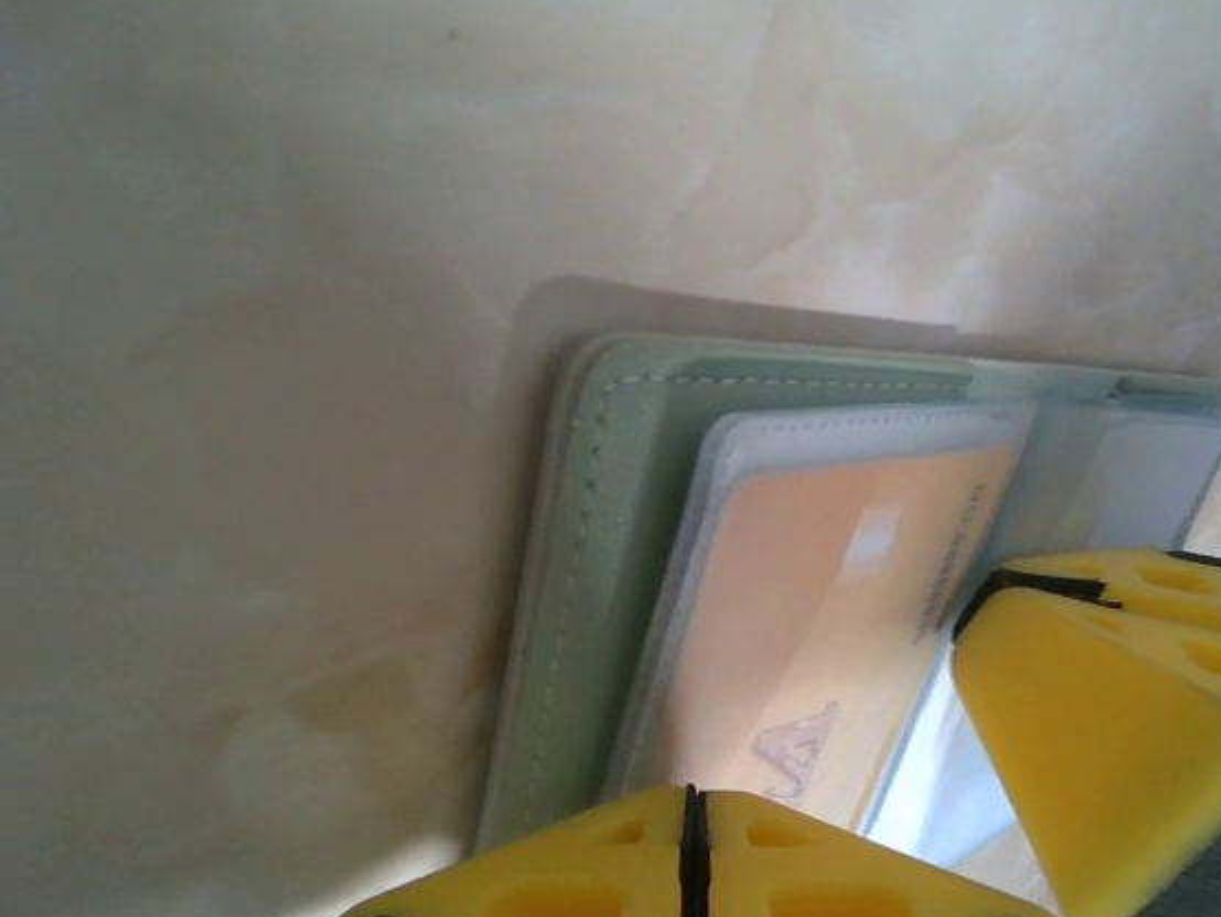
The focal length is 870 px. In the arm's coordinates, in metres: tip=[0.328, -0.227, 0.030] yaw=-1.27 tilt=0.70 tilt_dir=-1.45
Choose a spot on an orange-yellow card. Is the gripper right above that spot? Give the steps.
Orange-yellow card: pixel (838, 607)
Spot straight below the gripper: (661, 793)
Gap right in the picture ≈ 0.027 m
Gap up in the picture ≈ 0.014 m
Picture right, in the arm's axes = (cos(yaw), sin(yaw)) = (cos(-1.27), sin(-1.27)) = (0.296, -0.955)
Picture up, in the arm's axes = (-sin(yaw), cos(yaw)) = (0.955, 0.296)
Move = gap right × picture right + gap up × picture up = 0.027 × (0.296, -0.955) + 0.014 × (0.955, 0.296) = (0.021, -0.022) m
New position = tip + move = (0.328, -0.227) + (0.021, -0.022) = (0.349, -0.249) m
Length of the move = √(0.021² + (-0.022)²) = 0.030 m
Lined up (within 0.02 m)? 0.030 ≥ 0.02, so no
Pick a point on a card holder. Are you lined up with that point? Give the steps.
Card holder: pixel (600, 556)
Spot straight below the gripper: (661, 793)
Gap right in the picture ≈ -0.003 m
Gap up in the picture ≈ 0.032 m
Picture right, in the arm's axes = (cos(yaw), sin(yaw)) = (cos(-1.27), sin(-1.27)) = (0.296, -0.955)
Picture up, in the arm's axes = (-sin(yaw), cos(yaw)) = (0.955, 0.296)
Move = gap right × picture right + gap up × picture up = -0.003 × (0.296, -0.955) + 0.032 × (0.955, 0.296) = (0.030, 0.012) m
New position = tip + move = (0.328, -0.227) + (0.030, 0.012) = (0.358, -0.215) m
Length of the move = √(0.030² + 0.012²) = 0.032 m
Lined up (within 0.02 m)? 0.032 ≥ 0.02, so no
